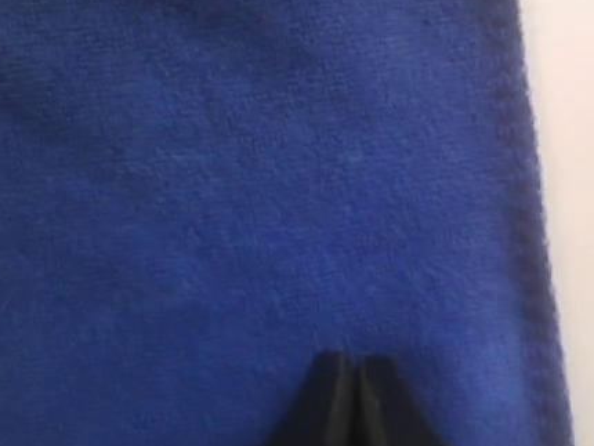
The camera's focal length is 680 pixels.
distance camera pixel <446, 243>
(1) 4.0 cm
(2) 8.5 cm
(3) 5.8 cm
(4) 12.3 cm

4

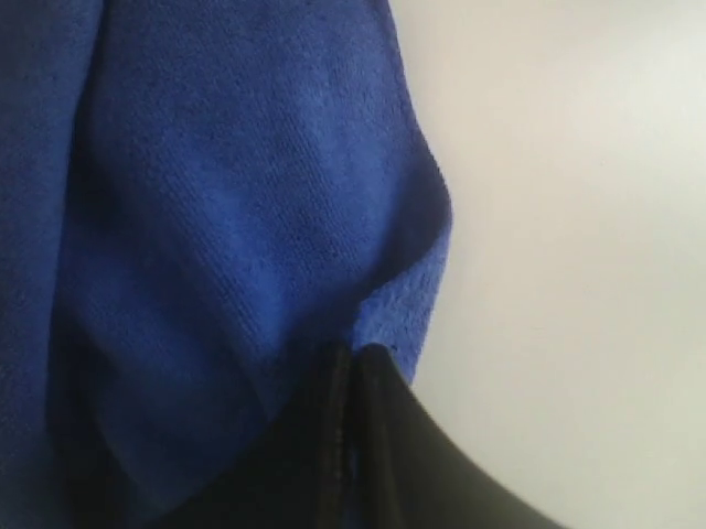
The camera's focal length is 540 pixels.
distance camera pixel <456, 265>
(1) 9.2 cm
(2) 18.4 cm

2

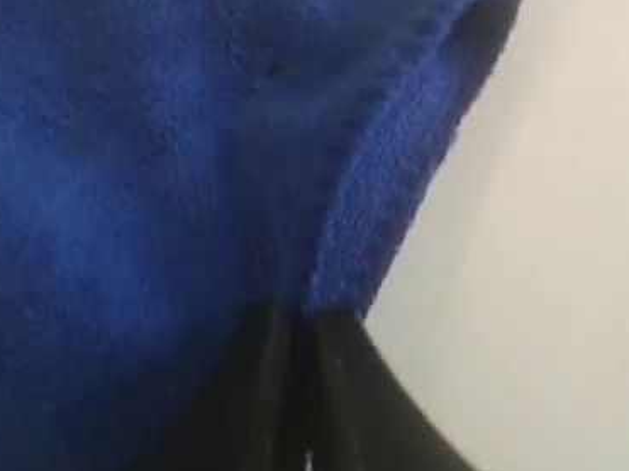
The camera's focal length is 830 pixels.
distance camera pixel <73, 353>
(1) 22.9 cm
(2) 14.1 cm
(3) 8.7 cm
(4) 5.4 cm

2

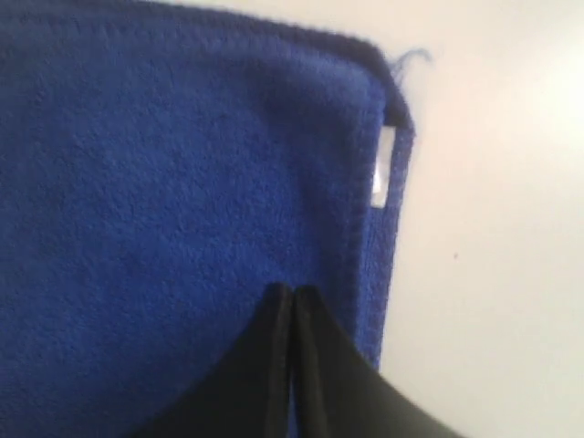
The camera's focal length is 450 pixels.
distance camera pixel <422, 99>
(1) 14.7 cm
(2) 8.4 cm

1

